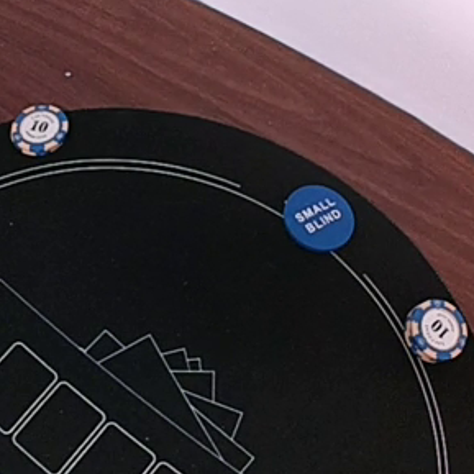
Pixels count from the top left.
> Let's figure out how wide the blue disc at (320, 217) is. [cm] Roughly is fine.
5 centimeters.
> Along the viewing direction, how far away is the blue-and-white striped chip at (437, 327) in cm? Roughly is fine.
33 centimeters.
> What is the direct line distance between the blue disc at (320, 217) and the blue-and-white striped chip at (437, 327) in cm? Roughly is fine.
10 centimeters.
